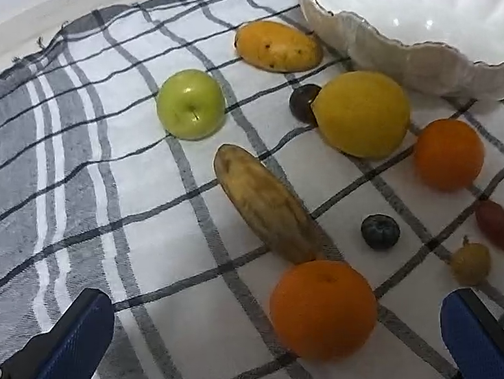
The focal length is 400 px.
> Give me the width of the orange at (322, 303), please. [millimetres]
Roughly 46mm
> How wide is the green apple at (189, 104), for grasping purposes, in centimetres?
Roughly 4.7cm
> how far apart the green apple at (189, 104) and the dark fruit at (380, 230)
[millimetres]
Roughly 145mm
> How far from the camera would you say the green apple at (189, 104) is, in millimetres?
Roughly 258mm
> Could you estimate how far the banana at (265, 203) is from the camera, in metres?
Roughly 0.211m
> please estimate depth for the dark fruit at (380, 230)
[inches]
Roughly 8.2in
